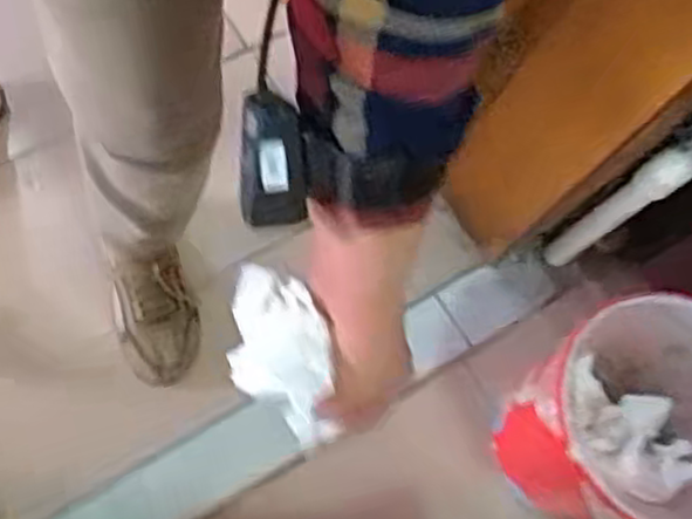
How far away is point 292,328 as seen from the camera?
20.86 inches

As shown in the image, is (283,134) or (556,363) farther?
(556,363)

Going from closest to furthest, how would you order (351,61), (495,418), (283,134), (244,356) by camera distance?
1. (351,61)
2. (283,134)
3. (244,356)
4. (495,418)

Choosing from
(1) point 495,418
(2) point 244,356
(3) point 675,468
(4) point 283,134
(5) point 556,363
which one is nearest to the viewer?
(4) point 283,134

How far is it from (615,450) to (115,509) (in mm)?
578

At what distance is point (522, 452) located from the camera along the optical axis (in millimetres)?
1115

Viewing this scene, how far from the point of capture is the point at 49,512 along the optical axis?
99.2 cm

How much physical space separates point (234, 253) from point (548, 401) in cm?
40.2

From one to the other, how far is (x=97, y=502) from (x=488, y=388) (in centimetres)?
50.1

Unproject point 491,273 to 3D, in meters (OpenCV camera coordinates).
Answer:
(0.193, 0.018, 1.245)

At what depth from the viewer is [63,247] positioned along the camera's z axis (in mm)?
1124

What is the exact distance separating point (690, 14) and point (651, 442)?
1.591 ft

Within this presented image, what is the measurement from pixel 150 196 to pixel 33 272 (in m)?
0.322

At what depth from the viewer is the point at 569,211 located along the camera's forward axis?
3.785 feet

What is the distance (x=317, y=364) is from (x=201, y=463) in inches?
21.73

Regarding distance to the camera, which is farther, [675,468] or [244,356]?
[675,468]

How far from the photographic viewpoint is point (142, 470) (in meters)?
1.020

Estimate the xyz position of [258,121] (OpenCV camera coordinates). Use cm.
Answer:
(-4.4, -6.9, 43.6)

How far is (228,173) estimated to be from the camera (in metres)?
1.090

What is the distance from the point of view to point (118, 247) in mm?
1039

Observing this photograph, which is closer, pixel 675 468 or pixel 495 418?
pixel 675 468

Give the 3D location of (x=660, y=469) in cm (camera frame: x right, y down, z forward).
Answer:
(33.9, 22.7, 104.4)

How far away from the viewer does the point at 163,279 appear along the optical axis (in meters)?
1.052
